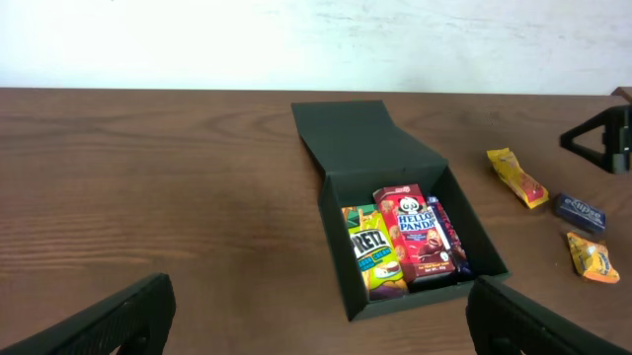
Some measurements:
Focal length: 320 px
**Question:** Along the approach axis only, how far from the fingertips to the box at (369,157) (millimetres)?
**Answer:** 394 millimetres

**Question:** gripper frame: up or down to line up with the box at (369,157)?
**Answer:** down

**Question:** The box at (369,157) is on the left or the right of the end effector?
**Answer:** right

